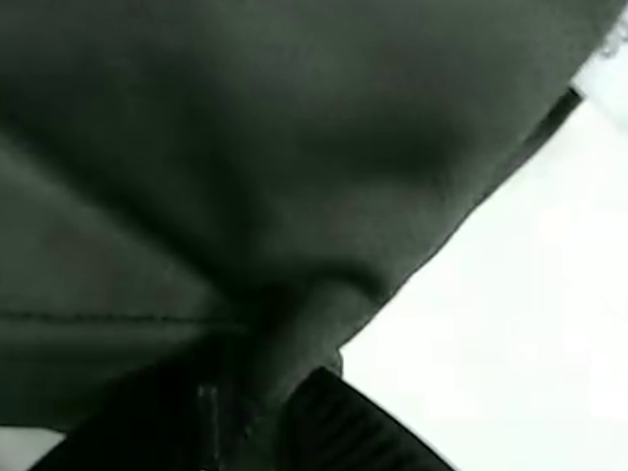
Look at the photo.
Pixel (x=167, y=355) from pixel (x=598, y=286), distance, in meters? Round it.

Straight-line distance, pixel (x=167, y=355) to pixel (x=598, y=286): 0.08 meters.

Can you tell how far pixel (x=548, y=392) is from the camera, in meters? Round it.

Pixel (x=548, y=392) is at a depth of 0.15 meters.

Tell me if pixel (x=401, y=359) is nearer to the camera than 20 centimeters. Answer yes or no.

Yes.

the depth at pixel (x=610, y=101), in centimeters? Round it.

Pixel (x=610, y=101) has a depth from the camera of 12 centimeters.

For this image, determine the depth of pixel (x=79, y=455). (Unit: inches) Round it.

The camera is separated from pixel (x=79, y=455) by 4 inches.

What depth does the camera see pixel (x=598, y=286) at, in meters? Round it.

Measured from the camera, pixel (x=598, y=286) is 0.14 meters away.

